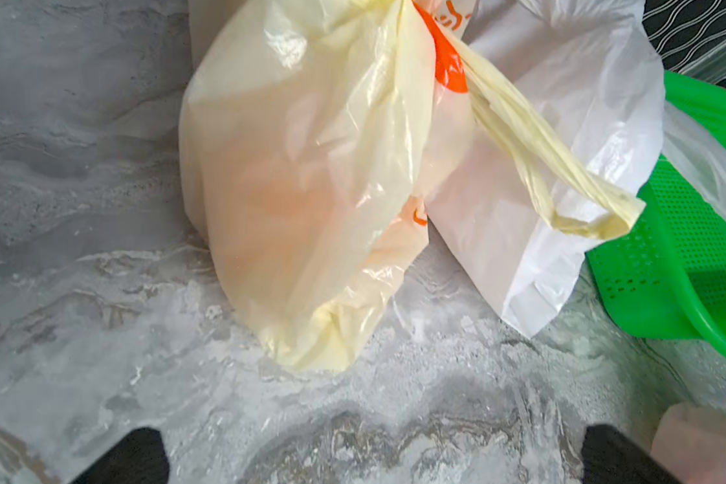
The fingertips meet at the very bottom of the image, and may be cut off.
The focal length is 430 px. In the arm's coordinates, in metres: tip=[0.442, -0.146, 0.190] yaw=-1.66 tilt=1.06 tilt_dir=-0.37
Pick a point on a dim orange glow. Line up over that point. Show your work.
Dim orange glow: at (277, 198)
Going straight down, the gripper lands at: (234, 468)
Offset right in the picture: about -0.017 m (measured in the arm's xy plane; from this camera angle, the point appears right of the landing spot)
Offset up in the picture: about 0.091 m
Picture right, in the arm's axes = (cos(yaw), sin(yaw)) = (cos(-1.66), sin(-1.66)) = (-0.089, -0.996)
Picture up, in the arm's axes = (-sin(yaw), cos(yaw)) = (0.996, -0.089)
Move = offset right * picture right + offset up * picture up = -0.017 * (-0.089, -0.996) + 0.091 * (0.996, -0.089) = (0.092, 0.009) m
Target = tip + move = (0.442, -0.146) + (0.092, 0.009) = (0.534, -0.137) m
Distance to move = sqrt(0.092^2 + 0.009^2) = 0.092 m
Lined up before the move (within 0.02 m)? 0.092 >= 0.02, so no
